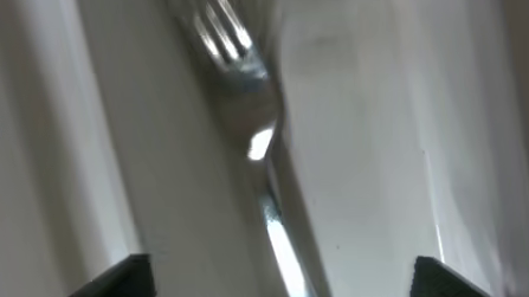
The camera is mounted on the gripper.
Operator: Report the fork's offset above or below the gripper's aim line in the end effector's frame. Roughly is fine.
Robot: up: 34 millimetres
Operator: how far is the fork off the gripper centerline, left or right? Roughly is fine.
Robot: left: 17 millimetres
